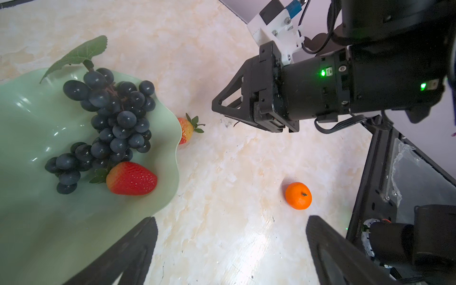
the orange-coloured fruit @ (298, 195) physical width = 4.2 centimeters
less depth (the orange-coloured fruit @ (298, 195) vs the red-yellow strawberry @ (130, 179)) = the red-yellow strawberry
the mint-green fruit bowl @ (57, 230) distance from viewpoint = 19.3 centimeters
